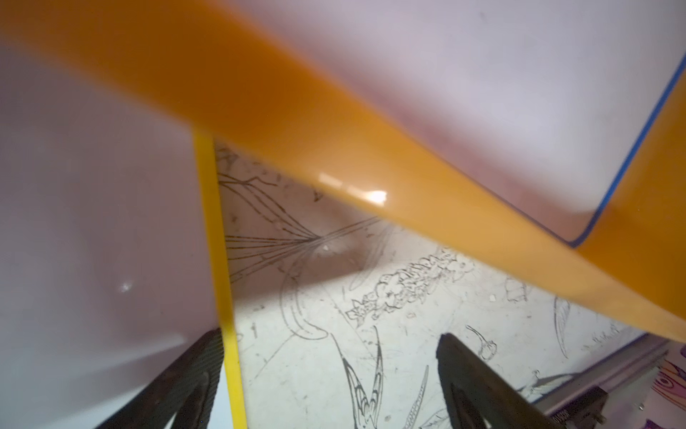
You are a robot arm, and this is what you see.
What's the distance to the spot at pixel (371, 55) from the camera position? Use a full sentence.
The camera sees the spot at pixel (371, 55) at a depth of 3.3 inches.
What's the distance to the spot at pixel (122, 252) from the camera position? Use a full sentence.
The camera sees the spot at pixel (122, 252) at a depth of 3.1 inches.
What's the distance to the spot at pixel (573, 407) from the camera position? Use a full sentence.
The camera sees the spot at pixel (573, 407) at a depth of 10.5 inches.
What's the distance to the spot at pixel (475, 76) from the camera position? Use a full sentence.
The camera sees the spot at pixel (475, 76) at a depth of 3.9 inches.
